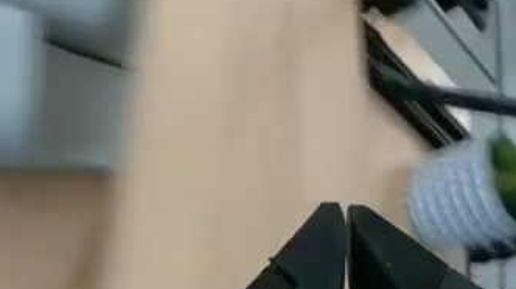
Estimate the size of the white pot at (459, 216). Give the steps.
Physical span ≈ 13.1 cm
Edge pixels: (437, 150), (475, 244)
Span in the image = √((475 − 437)² + (244 − 150)²) = 101 px
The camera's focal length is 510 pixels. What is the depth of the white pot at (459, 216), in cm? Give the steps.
Distance = focal length × physical span ÷ span in the image = 510 × 13.1 ÷ 101 = 66.1 cm
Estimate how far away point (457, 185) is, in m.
0.628
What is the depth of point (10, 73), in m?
0.315
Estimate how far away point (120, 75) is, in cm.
40.6
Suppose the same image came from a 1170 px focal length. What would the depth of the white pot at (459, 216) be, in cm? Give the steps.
Distance = focal length × physical span ÷ span in the image = 1170 × 13.1 ÷ 101 = 151.8 cm
